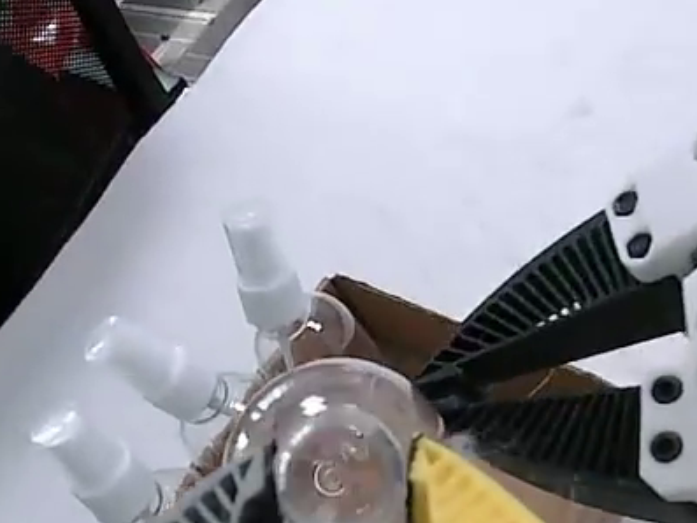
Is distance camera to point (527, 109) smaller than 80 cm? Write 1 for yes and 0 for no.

1

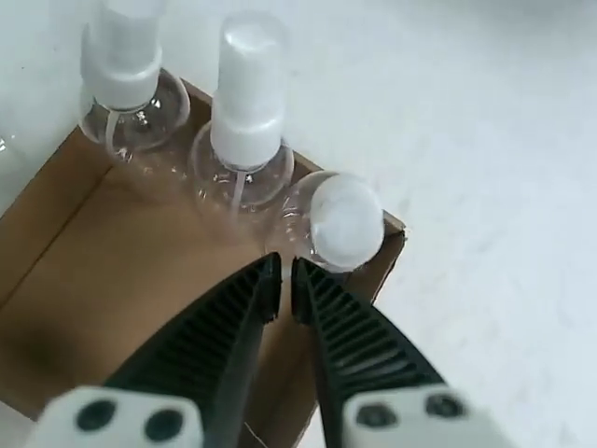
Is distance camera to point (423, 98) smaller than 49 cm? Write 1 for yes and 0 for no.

1

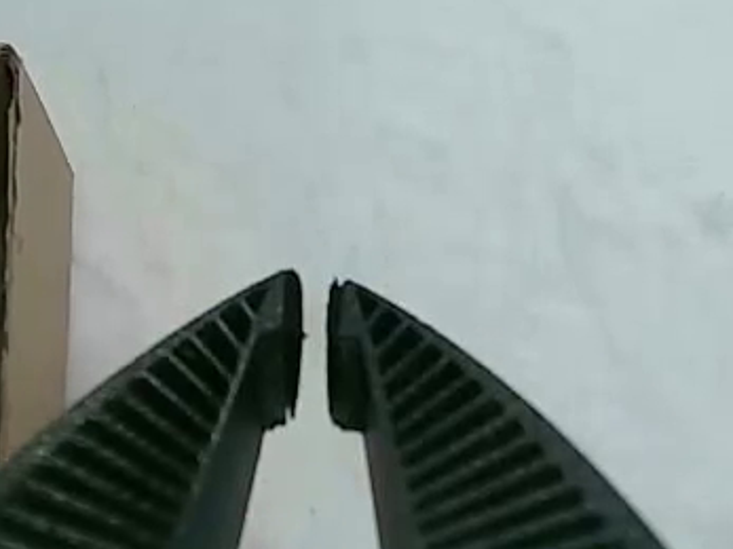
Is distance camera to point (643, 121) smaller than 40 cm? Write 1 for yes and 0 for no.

1

